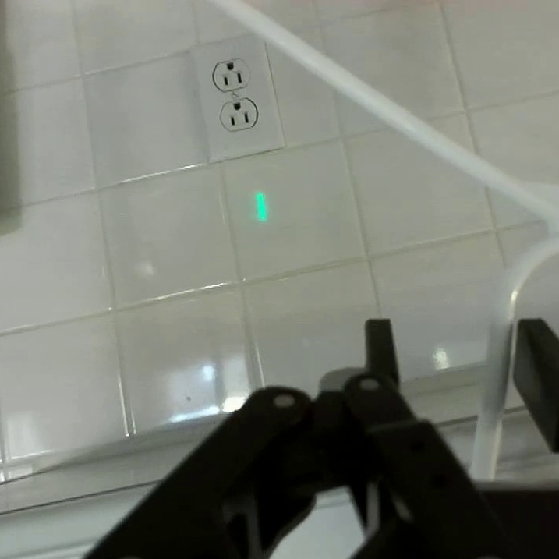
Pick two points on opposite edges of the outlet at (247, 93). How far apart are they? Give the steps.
True span ~ 7.1 cm
Edges: (201, 103), (273, 88)
Span in the image = sqrt((273 - 201)**2 + (103 - 88)**2) = 74 px
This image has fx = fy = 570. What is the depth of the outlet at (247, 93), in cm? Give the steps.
Distance = focal length * true span / span in the image = 570 * 7.1 / 74 = 54.7 cm
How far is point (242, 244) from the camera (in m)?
0.534
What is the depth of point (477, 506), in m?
0.081
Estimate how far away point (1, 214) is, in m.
0.545
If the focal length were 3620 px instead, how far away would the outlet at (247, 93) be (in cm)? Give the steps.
Distance = focal length * true span / span in the image = 3620 * 7.1 / 74 = 347.3 cm
